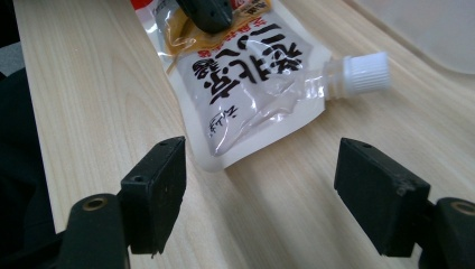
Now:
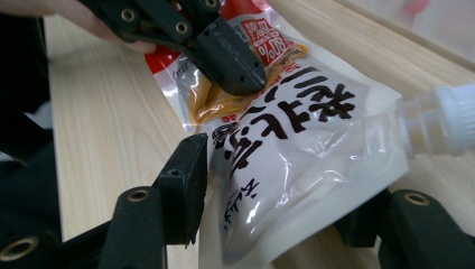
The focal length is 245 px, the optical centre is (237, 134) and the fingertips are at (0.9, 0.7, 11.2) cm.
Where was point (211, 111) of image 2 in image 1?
[185, 44]
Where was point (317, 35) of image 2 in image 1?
out of view
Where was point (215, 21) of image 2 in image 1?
out of view
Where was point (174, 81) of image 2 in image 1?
[153, 17]
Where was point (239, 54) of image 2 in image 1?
out of view
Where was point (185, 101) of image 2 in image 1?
[163, 35]
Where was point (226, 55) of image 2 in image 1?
out of view
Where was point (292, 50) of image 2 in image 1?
[259, 3]
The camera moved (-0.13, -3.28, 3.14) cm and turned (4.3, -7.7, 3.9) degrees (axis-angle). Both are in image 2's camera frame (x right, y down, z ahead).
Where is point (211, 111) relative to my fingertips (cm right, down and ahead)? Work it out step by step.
In image 1: (185, 44)
Lens distortion: small
Corrected for the turn = (185, 44) rotated by (-4.3, 7.7, -3.9) degrees = (214, 68)
Shift in y = 68 − 111 = -43 px
Pixels from centre = 68 − 134 = -66 px
Depth = (focal length × move down − pixels from centre × move ahead) / shift = (245 × (-3.28) − (-66) × 3.14) / (-43) = (-803.6 − (-207.24)) / (-43) = -596.36 / (-43) = 13.9 cm
Right of the camera = (x − centre x) × depth / focal length = (211 − 237) × 13.9 / 245 = -1.5 cm
Down from the camera = (y − centre y) × depth / focal length = (111 − 134) × 13.9 / 245 = -1.3 cm
From the fingertips = (right, down, depth) − fingertips = (-1.5, -1.3, 13.9) − (0.9, 0.7, 11.2) = (-2.4, -2.0, 2.7) cm
If I closed now, would that point be between the fingertips? no
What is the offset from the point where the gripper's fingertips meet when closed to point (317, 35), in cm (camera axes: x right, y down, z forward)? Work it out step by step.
In image 1: out of view, so can't triangulate
Depth ≈ 14.6 cm
Right of the camera = (x − centre x) × depth / focal length = (317 − 237) × 14.6 / 245 = 4.8 cm
Down from the camera = (y − centre y) × depth / focal length = (35 − 134) × 14.6 / 245 = -5.9 cm
From the fingertips = (right, down, depth) − fingertips = (4.8, -5.9, 14.6) − (0.9, 0.7, 11.2) = (3.9, -6.6, 3.4) cm
If I closed now, would that point be between the fingertips? no
